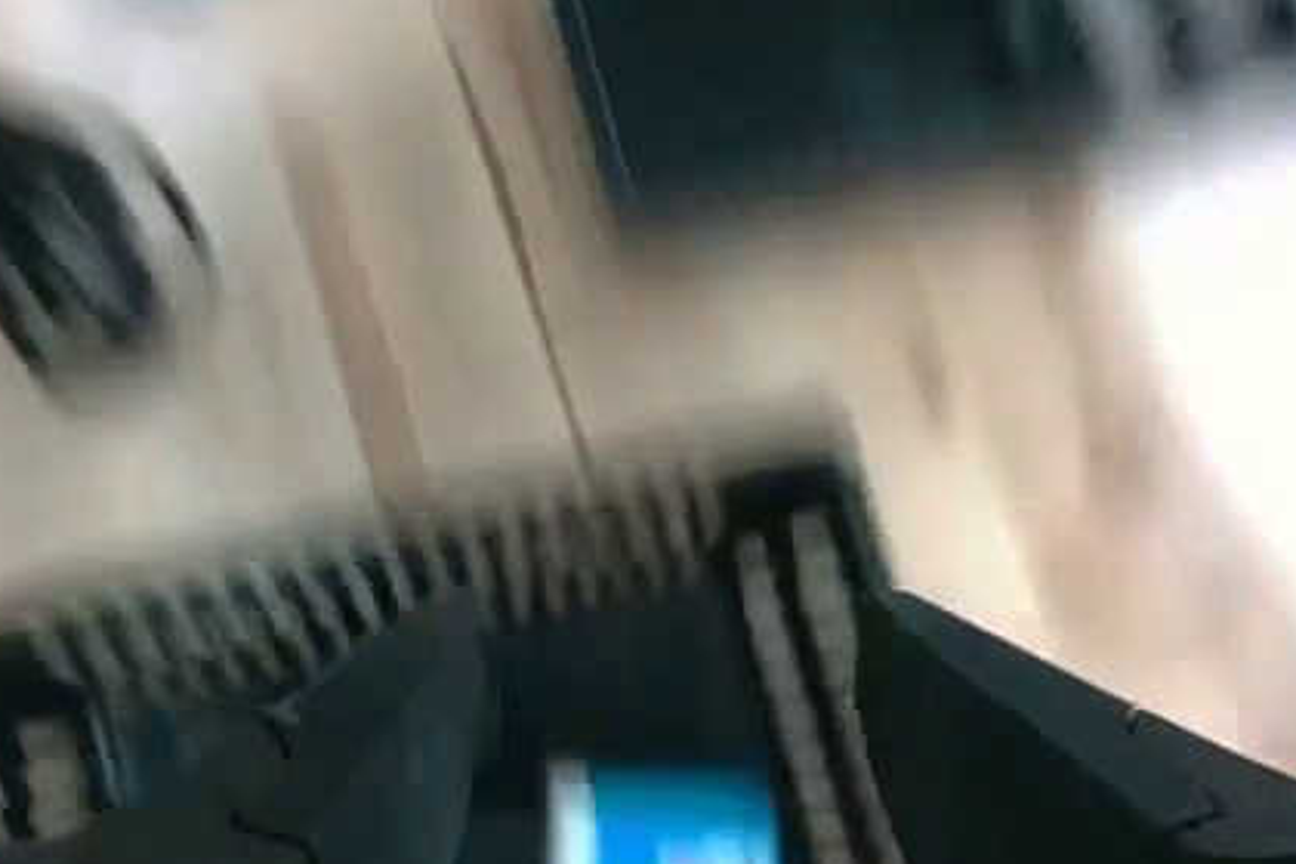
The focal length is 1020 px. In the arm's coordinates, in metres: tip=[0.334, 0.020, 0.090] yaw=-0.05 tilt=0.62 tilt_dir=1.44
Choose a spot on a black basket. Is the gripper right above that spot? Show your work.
Black basket: pixel (661, 581)
Going straight down, the gripper lands at: (616, 691)
Error right in the picture ≈ 0.010 m
Error up in the picture ≈ 0.023 m
Picture right, in the arm's axes = (cos(yaw), sin(yaw)) = (cos(-0.05), sin(-0.05)) = (0.999, -0.050)
Picture up, in the arm's axes = (-sin(yaw), cos(yaw)) = (0.050, 0.999)
Move = error right × picture right + error up × picture up = 0.010 × (0.999, -0.050) + 0.023 × (0.050, 0.999) = (0.011, 0.022) m
Goal = tip + move = (0.334, 0.020) + (0.011, 0.022) = (0.345, 0.042) m
Distance to move = √(0.011² + 0.022²) = 0.025 m
Lined up (within 0.02 m)? 0.025 ≥ 0.02, so no
